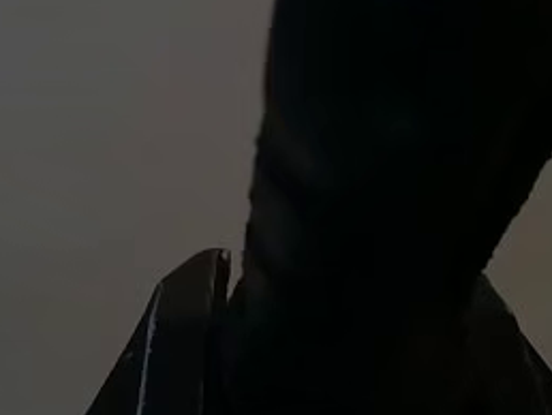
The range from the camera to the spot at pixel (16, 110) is 28 centimetres.
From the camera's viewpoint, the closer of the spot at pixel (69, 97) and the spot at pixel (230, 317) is the spot at pixel (230, 317).
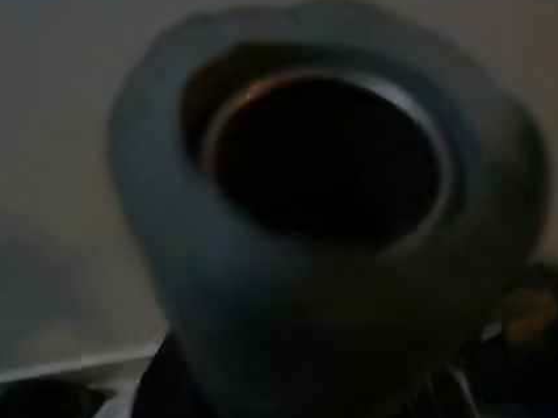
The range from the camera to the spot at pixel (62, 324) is 54 centimetres.
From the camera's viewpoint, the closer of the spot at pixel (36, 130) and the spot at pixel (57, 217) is the spot at pixel (36, 130).
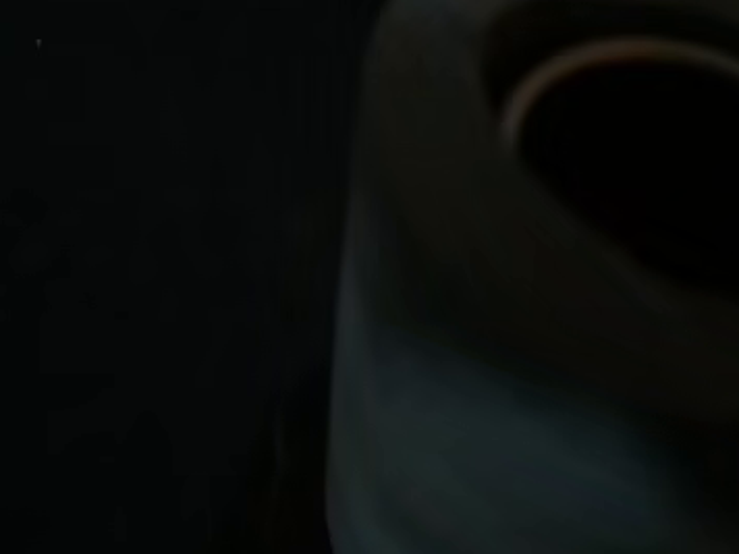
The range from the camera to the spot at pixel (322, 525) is 7 centimetres.
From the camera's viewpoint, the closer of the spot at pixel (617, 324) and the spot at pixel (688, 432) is the spot at pixel (617, 324).
